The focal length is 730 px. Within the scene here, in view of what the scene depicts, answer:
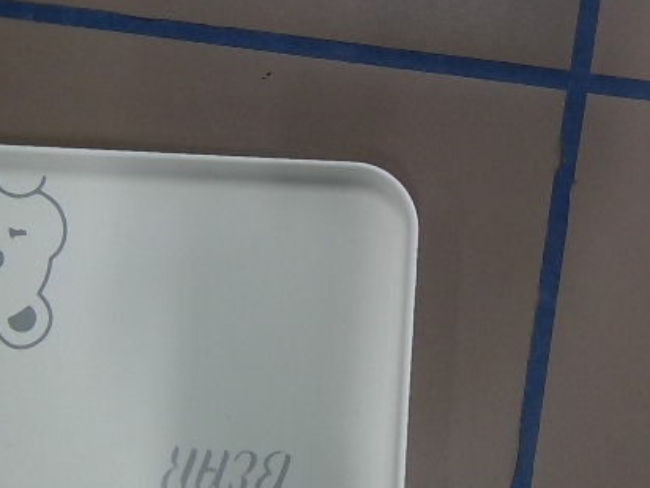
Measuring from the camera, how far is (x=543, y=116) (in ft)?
1.207

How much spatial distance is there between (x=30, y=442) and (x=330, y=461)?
0.515 feet

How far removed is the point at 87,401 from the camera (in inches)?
15.31

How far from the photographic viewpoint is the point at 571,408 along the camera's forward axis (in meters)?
0.364

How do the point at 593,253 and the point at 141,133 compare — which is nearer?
the point at 593,253

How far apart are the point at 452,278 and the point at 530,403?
0.075 meters

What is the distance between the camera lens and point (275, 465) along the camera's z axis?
1.239 feet

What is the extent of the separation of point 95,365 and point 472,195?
0.704 ft

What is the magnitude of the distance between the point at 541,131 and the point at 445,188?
0.188 ft

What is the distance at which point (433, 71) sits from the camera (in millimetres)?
375

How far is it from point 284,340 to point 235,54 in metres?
0.151

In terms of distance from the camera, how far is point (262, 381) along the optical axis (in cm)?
37.9

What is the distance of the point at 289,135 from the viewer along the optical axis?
1.253 ft

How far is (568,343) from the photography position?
36.4cm

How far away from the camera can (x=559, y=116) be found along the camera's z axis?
0.367m

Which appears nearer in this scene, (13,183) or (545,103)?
(545,103)

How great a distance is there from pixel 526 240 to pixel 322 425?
0.463 ft

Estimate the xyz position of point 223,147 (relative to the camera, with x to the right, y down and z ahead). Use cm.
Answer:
(-5.3, -5.0, 38.5)

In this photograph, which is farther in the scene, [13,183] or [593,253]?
[13,183]

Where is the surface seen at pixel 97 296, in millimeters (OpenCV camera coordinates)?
(-118, 27, 390)

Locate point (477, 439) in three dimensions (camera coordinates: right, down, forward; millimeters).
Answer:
(78, 100, 368)
